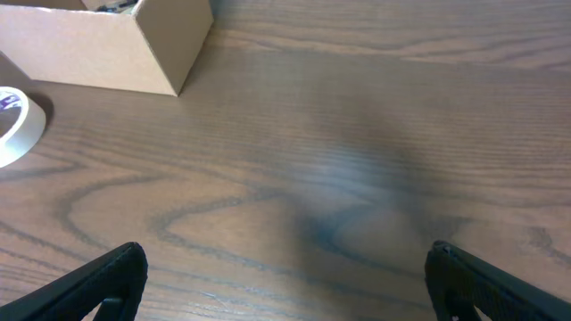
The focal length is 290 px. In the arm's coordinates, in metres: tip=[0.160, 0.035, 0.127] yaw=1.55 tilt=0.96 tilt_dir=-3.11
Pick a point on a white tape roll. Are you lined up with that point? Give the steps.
White tape roll: pixel (20, 134)
Spot straight below the gripper: (295, 301)
Offset right in the picture ≈ -0.271 m
Offset up in the picture ≈ 0.145 m
Picture right, in the arm's axes = (cos(yaw), sin(yaw)) = (cos(1.55), sin(1.55)) = (0.021, 1.000)
Picture up, in the arm's axes = (-sin(yaw), cos(yaw)) = (-1.000, 0.021)
Move = offset right × picture right + offset up × picture up = -0.271 × (0.021, 1.000) + 0.145 × (-1.000, 0.021) = (-0.151, -0.268) m
Target = tip + move = (0.160, 0.035) + (-0.151, -0.268) = (0.009, -0.233) m
Distance to move = √((-0.151)² + (-0.268)²) = 0.308 m
Lined up (within 0.02 m)? 0.308 ≥ 0.02, so no
